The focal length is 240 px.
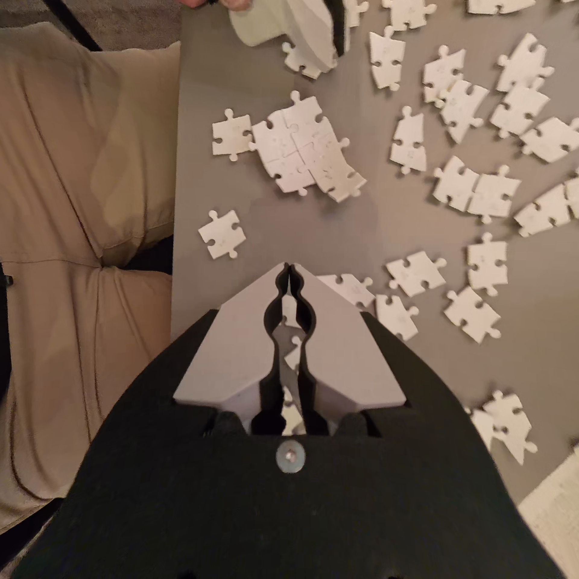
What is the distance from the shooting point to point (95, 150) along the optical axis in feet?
0.784

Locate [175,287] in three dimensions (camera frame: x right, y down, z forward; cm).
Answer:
(-8.6, -0.1, 18.3)

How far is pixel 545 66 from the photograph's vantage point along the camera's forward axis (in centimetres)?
17.1

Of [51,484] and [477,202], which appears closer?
[477,202]

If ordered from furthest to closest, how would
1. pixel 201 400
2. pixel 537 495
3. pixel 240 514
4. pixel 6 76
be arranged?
pixel 6 76 > pixel 537 495 > pixel 201 400 > pixel 240 514

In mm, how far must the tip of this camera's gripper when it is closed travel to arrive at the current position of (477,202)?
138

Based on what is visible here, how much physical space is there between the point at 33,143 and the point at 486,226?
0.381 m

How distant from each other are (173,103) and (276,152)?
17.6 centimetres

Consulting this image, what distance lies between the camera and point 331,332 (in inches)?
3.37

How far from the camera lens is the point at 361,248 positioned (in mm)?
176

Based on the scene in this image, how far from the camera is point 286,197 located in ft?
0.591

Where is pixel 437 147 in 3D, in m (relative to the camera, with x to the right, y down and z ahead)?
(0.106, -0.102, 0.174)

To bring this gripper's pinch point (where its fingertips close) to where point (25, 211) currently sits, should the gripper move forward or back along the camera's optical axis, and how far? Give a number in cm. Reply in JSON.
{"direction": "forward", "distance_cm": 6.3}

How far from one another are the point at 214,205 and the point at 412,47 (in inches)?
7.26

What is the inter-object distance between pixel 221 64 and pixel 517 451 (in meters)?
0.346

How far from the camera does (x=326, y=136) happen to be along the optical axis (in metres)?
0.176

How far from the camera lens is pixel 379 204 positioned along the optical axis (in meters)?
0.176

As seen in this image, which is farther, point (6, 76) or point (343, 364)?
point (6, 76)

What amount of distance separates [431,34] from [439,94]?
0.156 feet

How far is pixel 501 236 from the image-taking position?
170 millimetres

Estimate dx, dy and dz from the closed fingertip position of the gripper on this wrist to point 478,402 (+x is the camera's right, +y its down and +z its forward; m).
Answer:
(0.129, 0.093, 0.015)

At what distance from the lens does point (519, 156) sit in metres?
0.170

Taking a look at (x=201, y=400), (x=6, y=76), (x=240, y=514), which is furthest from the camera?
(x=6, y=76)

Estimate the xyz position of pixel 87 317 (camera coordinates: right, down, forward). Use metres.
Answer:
(-0.195, 0.027, 0.234)

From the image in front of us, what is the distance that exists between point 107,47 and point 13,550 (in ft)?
4.652

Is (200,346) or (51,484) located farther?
(51,484)

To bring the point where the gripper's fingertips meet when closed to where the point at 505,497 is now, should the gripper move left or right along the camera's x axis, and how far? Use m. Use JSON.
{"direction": "right", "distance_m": 0.042}
